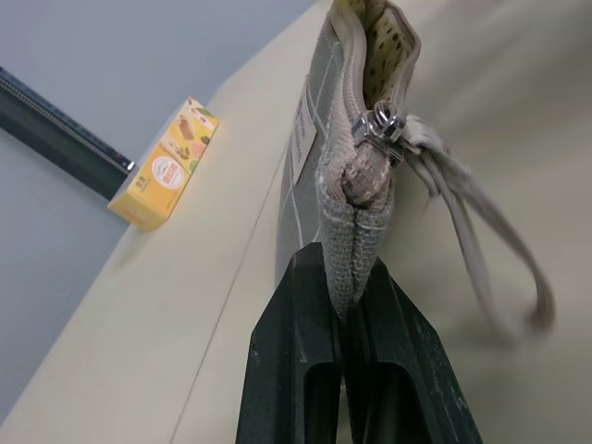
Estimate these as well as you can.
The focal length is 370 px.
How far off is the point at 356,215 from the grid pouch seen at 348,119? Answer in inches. roughly 0.9 in
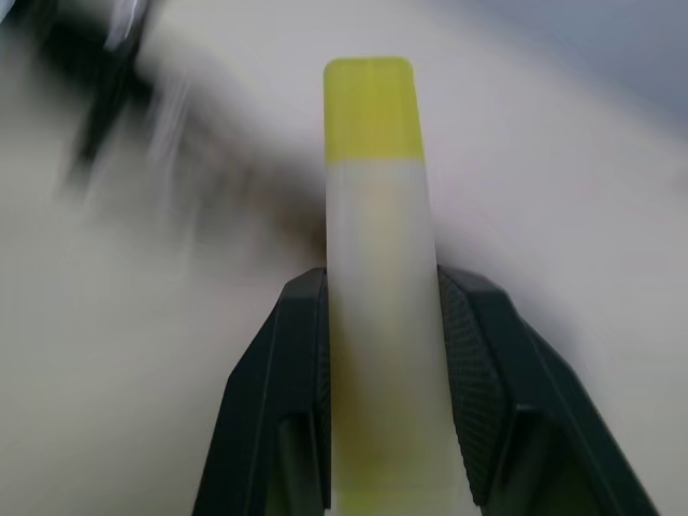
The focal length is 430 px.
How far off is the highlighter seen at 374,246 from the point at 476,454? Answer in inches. roughly 1.7 in
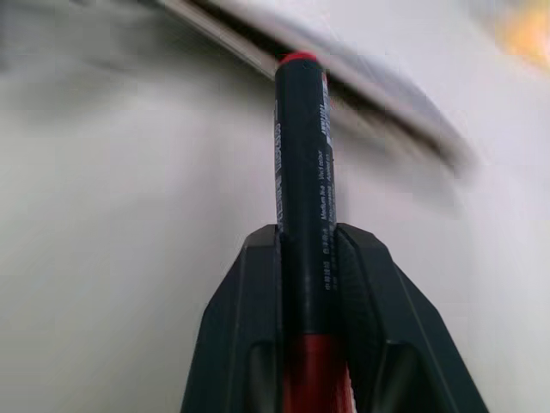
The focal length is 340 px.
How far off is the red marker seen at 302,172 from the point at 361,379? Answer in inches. roughly 2.0 in
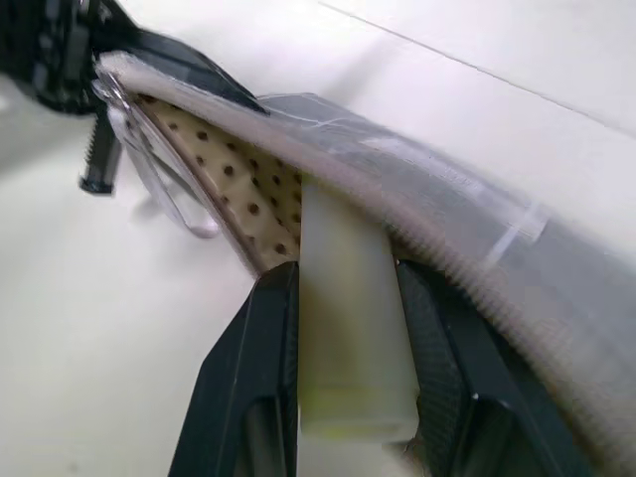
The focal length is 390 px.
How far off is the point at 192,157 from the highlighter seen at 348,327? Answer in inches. roughly 2.5 in
